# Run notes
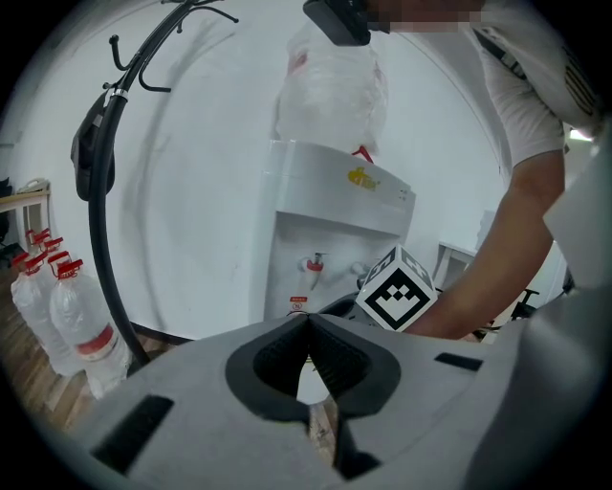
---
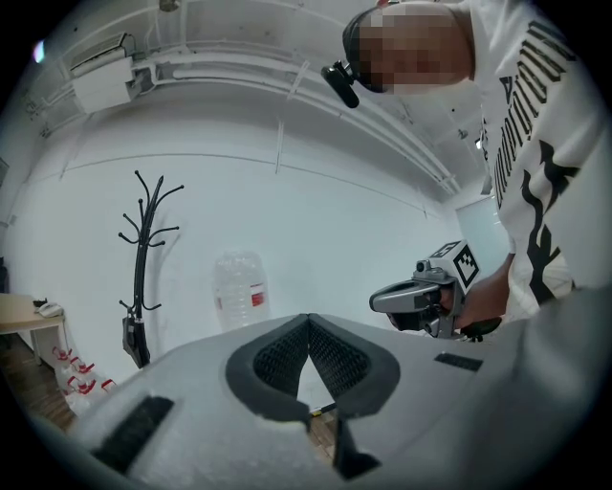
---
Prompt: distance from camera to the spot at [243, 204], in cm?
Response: 98 cm.

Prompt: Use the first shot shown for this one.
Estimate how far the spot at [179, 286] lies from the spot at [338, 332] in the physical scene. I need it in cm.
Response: 58 cm.

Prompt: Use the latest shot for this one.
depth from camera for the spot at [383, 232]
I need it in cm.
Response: 147 cm.

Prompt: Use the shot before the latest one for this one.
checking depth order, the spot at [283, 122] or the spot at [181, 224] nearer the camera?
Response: The spot at [283, 122].

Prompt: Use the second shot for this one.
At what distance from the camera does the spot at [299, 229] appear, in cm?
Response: 111 cm.

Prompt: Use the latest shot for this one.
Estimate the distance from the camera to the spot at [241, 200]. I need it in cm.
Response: 98 cm.

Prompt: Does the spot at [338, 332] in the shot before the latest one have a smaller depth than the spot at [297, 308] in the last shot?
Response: Yep.

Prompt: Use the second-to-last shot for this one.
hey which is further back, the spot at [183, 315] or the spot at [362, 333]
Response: The spot at [183, 315].

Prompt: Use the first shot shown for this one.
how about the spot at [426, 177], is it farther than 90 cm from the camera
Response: Nope.

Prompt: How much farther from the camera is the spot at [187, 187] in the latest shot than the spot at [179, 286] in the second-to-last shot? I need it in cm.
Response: 44 cm.

